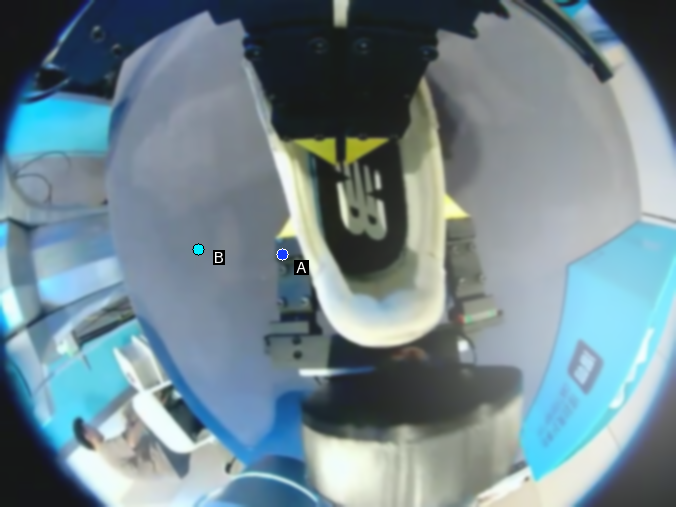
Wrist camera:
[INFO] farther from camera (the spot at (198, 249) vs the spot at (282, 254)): spot at (198, 249)
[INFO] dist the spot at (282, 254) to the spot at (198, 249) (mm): 144
